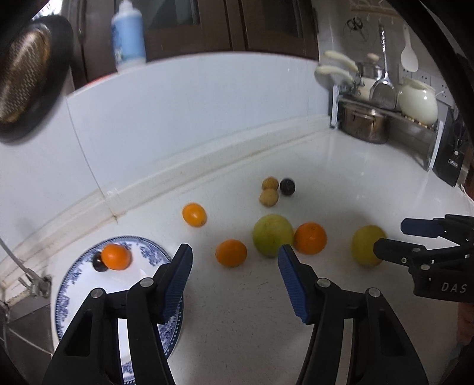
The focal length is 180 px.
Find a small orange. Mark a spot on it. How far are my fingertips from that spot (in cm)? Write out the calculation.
Where the fingertips would meet: pixel (234, 248), depth ≈ 13.1 cm
Small orange: pixel (231, 253), depth ≈ 19.1 cm
Forward = object depth - fingertip depth = 19.1 - 13.1 = 6.0 cm
Right of the fingertips ≈ -0.3 cm
Down from the fingertips ≈ 2.1 cm
Total distance = √(forward² + right² + down²) = √(6.0² + (-0.3)² + 2.1²) = 6.4 cm
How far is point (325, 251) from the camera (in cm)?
20.1
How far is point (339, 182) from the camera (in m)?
0.305
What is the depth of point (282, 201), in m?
0.283
